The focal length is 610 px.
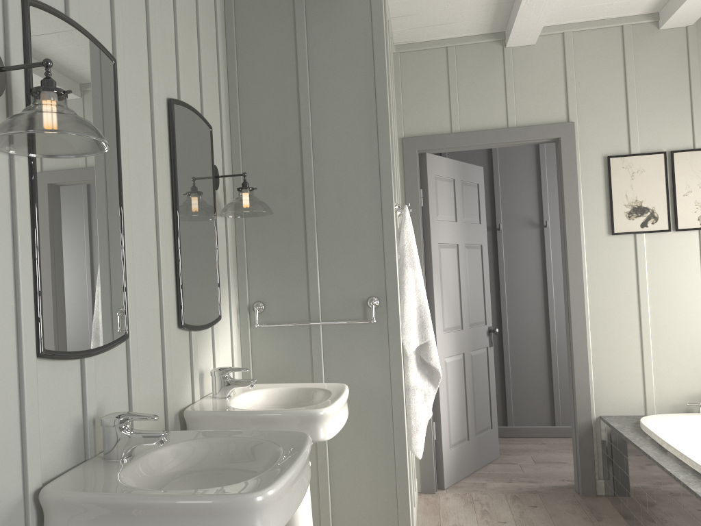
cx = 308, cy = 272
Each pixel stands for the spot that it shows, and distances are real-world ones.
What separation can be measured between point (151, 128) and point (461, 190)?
262 cm

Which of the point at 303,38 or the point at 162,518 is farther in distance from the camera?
the point at 303,38

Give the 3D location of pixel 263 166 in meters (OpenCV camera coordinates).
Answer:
(-0.21, -0.51, 2.89)

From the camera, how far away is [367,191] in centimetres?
279

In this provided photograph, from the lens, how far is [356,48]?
2805mm

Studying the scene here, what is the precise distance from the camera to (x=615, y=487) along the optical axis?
3.31 metres

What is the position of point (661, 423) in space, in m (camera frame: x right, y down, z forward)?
(1.86, 0.80, 3.19)

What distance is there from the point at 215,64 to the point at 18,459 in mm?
1986

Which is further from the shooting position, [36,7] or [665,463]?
[665,463]

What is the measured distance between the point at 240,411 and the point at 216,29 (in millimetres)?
1746

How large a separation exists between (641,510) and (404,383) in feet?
4.16

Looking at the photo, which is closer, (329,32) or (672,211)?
(329,32)

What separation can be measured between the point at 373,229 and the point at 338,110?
58cm

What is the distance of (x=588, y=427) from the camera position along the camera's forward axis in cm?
353

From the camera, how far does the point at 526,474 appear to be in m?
3.96

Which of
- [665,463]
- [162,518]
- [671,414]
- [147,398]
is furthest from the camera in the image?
[671,414]

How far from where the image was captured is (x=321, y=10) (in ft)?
9.31

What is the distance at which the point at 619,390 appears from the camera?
139 inches

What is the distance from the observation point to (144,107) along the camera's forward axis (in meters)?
2.00

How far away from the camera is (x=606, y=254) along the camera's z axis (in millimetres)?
3541

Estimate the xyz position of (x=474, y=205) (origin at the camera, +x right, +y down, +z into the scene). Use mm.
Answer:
(1167, -474, 4255)

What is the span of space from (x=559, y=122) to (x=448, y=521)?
2381 mm

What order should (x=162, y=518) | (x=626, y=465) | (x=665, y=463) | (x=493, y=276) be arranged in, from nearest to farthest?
(x=162, y=518) < (x=665, y=463) < (x=626, y=465) < (x=493, y=276)
